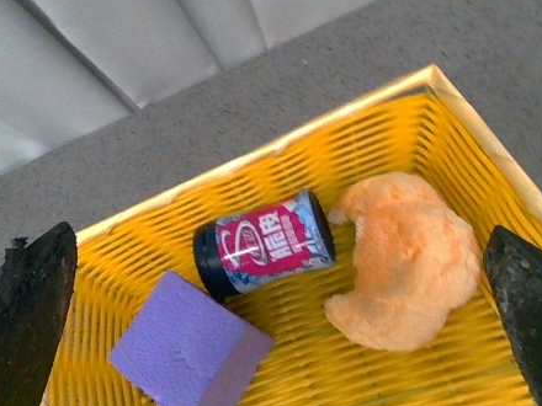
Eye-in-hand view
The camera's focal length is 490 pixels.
[request] how far do I still have to push forward to be even with the yellow tray at column 391, row 139
[reply] Looking down the gripper's axis, the fingertips are behind the yellow tray at column 391, row 139 by 18.8 cm.
[request] am i left of the yellow tray at column 391, row 139
[reply] yes
